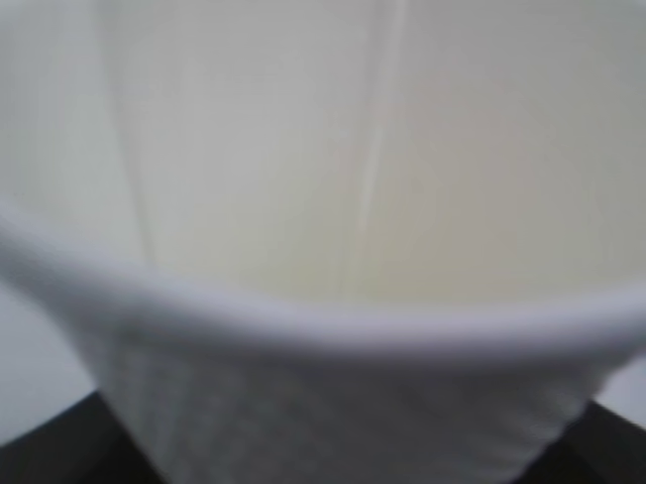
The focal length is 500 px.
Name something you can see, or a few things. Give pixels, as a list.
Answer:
- cup (333, 180)

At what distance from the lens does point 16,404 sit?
0.20m
